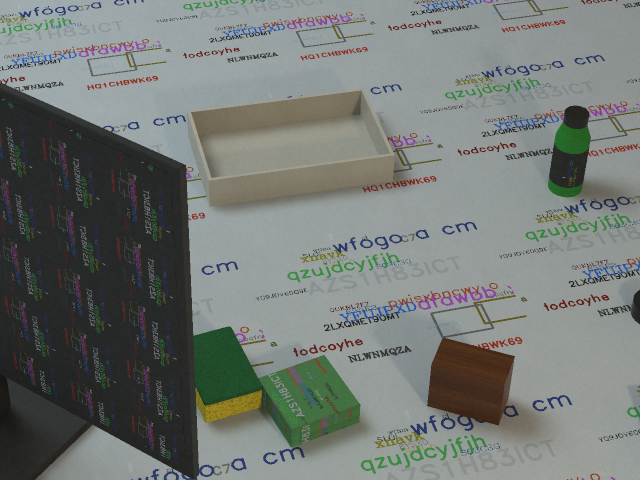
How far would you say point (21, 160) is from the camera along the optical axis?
129.5 centimetres

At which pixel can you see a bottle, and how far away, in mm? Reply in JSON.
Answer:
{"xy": [570, 153], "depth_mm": 1868}

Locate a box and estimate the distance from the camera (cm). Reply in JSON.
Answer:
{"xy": [309, 401], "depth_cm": 160.4}

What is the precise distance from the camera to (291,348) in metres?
1.70

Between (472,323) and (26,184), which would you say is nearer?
(26,184)

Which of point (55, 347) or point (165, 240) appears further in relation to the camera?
point (55, 347)

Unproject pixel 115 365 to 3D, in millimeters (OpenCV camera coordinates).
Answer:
(-184, 113, 1390)

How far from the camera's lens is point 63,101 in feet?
6.69

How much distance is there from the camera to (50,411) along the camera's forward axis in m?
1.61

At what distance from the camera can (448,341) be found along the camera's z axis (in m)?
1.62

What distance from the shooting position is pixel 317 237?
1.84m

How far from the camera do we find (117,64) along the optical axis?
2.11 meters

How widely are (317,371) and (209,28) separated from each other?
0.71 meters

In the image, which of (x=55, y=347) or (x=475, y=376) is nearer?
(x=55, y=347)

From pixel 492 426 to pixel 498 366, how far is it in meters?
0.07

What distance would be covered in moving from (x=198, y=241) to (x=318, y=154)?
22.1 cm

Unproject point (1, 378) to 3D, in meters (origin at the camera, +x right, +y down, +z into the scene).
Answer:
(-0.327, 0.142, 1.580)

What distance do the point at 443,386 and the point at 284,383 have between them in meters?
0.17

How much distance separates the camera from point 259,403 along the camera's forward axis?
5.340ft
